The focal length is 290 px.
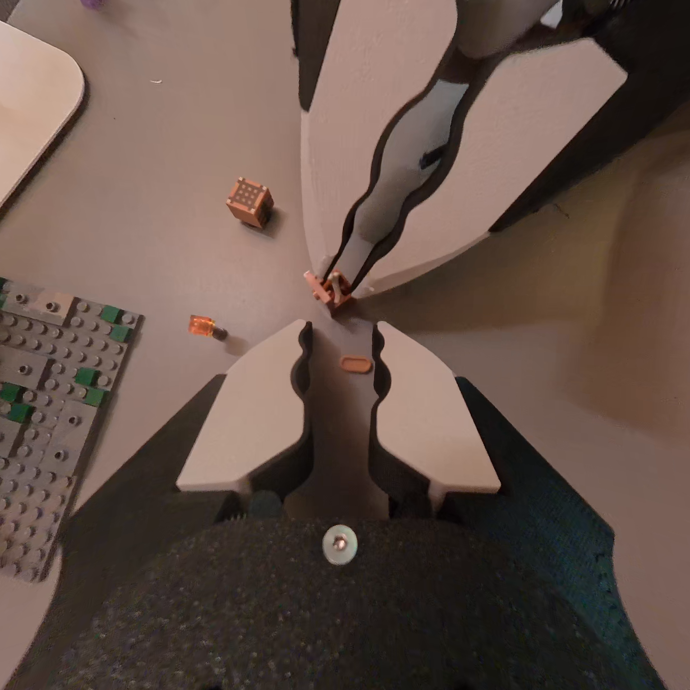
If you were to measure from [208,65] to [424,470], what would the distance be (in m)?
0.243

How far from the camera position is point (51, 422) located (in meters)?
0.138

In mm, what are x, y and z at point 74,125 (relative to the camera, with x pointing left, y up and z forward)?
(156, 126, 167)

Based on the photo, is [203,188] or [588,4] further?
[203,188]

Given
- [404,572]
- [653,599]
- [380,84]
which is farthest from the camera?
[653,599]

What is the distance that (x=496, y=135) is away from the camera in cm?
7.5

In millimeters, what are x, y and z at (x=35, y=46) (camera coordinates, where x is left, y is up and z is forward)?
(183, 176, 171)

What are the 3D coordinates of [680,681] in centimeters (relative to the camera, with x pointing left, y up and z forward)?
(-14.2, -14.2, 12.2)

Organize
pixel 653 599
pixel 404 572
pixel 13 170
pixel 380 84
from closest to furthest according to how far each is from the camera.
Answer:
pixel 404 572
pixel 380 84
pixel 653 599
pixel 13 170

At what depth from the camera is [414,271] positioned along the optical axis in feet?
0.348

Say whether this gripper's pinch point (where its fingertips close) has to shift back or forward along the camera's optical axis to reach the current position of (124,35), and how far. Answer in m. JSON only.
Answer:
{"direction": "forward", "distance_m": 0.032}

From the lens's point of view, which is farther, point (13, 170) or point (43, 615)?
point (13, 170)

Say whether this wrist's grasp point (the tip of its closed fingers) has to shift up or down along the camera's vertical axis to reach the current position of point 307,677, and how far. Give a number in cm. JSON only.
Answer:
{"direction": "down", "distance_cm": 5.1}

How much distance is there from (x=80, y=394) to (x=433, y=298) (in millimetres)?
180

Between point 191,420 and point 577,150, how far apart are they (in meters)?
0.122

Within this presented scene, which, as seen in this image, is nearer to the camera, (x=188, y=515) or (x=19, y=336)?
(x=188, y=515)

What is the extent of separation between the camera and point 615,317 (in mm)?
147

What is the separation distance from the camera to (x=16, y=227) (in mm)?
158

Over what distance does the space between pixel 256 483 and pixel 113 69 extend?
252mm

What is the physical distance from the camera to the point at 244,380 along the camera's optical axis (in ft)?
0.296

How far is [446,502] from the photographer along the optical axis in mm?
62

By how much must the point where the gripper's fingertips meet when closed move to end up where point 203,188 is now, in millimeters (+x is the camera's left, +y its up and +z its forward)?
(77, 78, 17)

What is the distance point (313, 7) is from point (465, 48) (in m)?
0.052

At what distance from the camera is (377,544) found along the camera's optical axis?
0.161 feet

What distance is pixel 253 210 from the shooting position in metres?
0.141

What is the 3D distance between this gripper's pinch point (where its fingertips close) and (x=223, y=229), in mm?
85

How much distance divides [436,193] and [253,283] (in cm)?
10.1
